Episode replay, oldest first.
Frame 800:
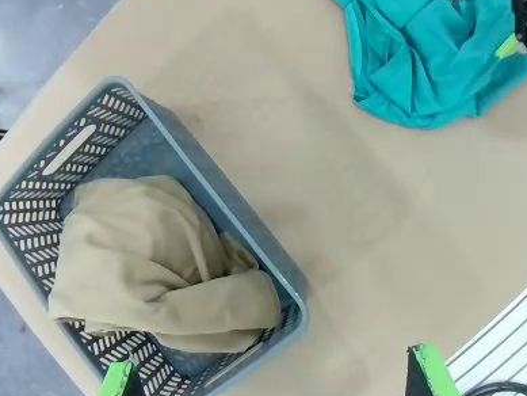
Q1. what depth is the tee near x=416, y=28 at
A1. The tee near x=416, y=28 sits about 479 mm away.

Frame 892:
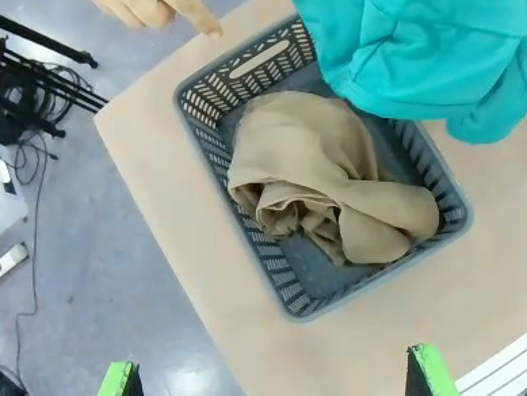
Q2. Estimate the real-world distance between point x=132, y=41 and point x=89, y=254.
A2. Around 806 mm.

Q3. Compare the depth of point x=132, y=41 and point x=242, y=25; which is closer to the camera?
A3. The nearer one is point x=242, y=25.

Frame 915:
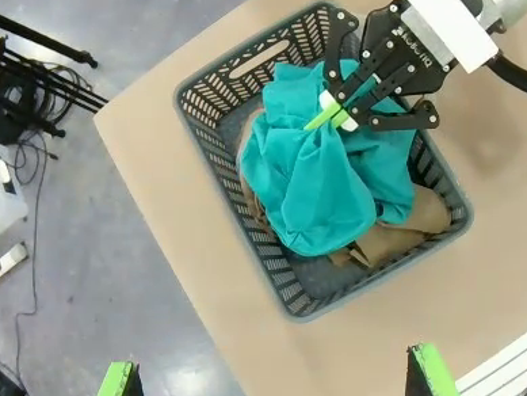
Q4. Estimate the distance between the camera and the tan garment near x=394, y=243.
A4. Its depth is about 518 mm.

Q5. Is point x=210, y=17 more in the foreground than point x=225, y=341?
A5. No.

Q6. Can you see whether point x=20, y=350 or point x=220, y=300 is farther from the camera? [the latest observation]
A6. Point x=20, y=350 is more distant.

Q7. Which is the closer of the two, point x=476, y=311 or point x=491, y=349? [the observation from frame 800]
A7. It's point x=476, y=311.

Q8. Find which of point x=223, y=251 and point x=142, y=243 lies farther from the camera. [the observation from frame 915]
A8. That would be point x=142, y=243.

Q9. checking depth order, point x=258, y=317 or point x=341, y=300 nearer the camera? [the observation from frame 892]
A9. Point x=341, y=300 is nearer.

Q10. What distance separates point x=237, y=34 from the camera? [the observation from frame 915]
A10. Maybe 686 mm.

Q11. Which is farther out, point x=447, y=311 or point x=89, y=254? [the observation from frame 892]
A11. Point x=89, y=254 is more distant.

